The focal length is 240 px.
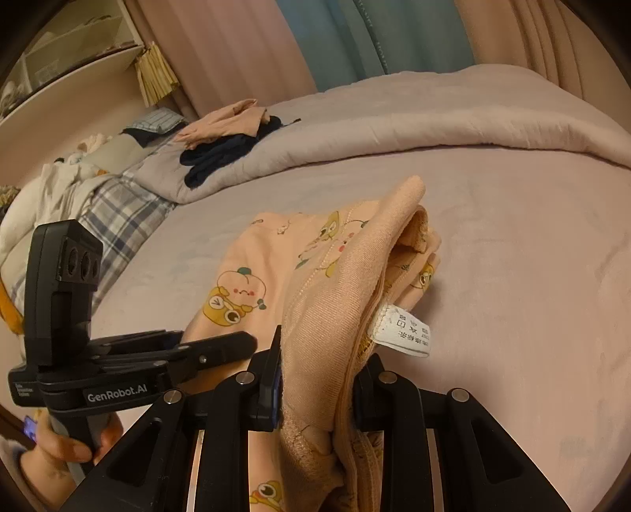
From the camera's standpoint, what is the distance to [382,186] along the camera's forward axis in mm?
342

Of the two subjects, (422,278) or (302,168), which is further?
(302,168)

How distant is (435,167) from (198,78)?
54.22 inches

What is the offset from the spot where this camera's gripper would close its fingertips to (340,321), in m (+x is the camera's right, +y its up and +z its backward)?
(0.008, 0.018, 0.049)

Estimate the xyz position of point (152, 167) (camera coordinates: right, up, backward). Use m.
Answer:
(-0.572, 0.355, -0.669)

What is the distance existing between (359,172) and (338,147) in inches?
3.09

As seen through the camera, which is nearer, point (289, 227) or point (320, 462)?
point (320, 462)

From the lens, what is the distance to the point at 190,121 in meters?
1.13

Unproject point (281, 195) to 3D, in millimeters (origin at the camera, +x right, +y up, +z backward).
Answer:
(-61, 137, -451)

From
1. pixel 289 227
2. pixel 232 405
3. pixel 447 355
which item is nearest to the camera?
pixel 232 405

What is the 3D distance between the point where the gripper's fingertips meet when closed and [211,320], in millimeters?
67

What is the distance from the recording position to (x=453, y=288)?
0.19 metres

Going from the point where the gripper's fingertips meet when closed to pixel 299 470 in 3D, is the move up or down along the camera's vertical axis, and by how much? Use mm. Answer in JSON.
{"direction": "down", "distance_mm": 45}

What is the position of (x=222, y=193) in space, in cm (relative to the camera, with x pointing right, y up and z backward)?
(-24.6, 19.8, -60.5)

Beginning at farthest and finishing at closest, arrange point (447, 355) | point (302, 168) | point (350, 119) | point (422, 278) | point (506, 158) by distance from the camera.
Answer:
point (302, 168) > point (350, 119) > point (506, 158) > point (447, 355) > point (422, 278)

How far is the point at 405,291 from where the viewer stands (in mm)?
123

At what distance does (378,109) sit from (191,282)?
1.814ft

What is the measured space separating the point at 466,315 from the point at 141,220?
0.85 m

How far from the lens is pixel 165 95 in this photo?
0.92 m

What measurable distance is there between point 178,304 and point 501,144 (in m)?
0.63

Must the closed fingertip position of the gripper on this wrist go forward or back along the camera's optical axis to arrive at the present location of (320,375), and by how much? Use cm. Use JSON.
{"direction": "back", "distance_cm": 5.3}

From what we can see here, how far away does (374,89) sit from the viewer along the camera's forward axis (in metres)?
0.66

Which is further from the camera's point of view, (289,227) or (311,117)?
(311,117)

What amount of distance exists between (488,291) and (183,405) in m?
0.22

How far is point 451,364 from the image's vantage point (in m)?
0.15

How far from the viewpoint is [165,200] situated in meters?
0.72

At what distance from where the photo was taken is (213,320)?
0.14m
